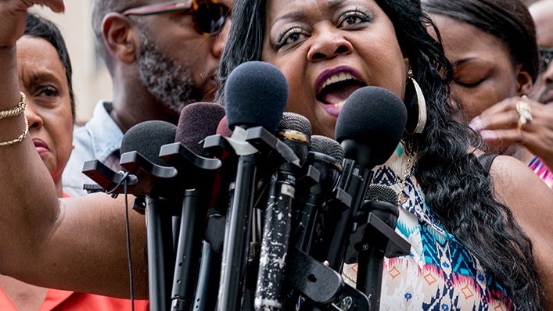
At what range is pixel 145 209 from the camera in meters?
2.63

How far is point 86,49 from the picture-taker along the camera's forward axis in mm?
12904

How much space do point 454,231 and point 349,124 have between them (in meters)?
0.76

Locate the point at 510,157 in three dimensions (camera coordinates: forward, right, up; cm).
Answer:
(344, 65, -1)

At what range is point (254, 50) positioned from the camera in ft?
11.0

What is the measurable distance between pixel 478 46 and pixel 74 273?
201 cm

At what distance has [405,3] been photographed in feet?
11.5

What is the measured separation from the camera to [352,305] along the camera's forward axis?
2.27 m

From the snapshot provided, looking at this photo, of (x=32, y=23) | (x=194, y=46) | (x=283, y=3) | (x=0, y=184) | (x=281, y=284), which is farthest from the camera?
(x=194, y=46)

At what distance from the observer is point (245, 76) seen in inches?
91.5

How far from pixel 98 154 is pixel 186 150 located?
301 centimetres

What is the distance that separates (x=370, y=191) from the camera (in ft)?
8.54

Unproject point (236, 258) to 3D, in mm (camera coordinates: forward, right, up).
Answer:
(2187, -70, -181)

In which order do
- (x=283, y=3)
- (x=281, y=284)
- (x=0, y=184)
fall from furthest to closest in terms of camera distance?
(x=283, y=3) → (x=0, y=184) → (x=281, y=284)

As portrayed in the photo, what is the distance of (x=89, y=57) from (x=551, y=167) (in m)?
9.44

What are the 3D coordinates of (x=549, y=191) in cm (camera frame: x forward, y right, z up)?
(333, 74, -10)

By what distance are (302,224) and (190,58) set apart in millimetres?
3094

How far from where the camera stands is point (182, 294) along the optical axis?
7.65 feet

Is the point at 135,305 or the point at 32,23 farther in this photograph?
the point at 32,23

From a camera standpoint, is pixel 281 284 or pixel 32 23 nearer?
pixel 281 284

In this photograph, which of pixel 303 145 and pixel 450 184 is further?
pixel 450 184

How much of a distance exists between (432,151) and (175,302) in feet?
3.79

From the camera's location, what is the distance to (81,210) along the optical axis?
3.05 m
